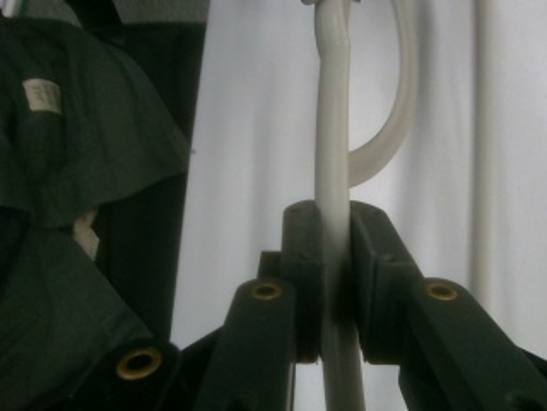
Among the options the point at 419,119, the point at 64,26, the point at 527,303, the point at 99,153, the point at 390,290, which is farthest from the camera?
the point at 64,26

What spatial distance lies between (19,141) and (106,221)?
94mm

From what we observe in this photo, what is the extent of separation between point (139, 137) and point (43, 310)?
155 millimetres

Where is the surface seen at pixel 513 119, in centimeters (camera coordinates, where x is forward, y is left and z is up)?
(22.9, -15.5, 5.6)

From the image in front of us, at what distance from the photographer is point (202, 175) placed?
0.811ft

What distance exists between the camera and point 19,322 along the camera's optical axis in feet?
0.94

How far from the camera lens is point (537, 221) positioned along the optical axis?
0.683ft

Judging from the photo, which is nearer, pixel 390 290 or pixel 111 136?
pixel 390 290

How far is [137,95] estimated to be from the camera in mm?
347

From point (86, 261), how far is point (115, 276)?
0.03 m

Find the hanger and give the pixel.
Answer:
[329,103]

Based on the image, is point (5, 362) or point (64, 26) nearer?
point (5, 362)

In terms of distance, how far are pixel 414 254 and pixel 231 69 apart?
17.9 centimetres

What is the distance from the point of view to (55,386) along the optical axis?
292mm

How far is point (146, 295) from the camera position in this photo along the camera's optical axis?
0.30 metres

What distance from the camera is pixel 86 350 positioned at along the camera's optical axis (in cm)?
29.1

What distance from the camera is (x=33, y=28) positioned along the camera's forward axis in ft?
1.23

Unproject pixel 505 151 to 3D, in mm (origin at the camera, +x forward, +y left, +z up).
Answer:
(224, -146, 34)
